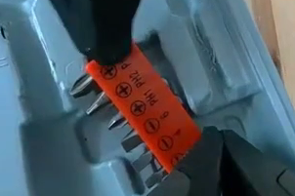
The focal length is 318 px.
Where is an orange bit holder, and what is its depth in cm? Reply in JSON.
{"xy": [148, 106], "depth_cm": 10.4}
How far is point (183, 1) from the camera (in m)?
0.123
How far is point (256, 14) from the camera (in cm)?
14.2
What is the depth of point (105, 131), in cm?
11.3
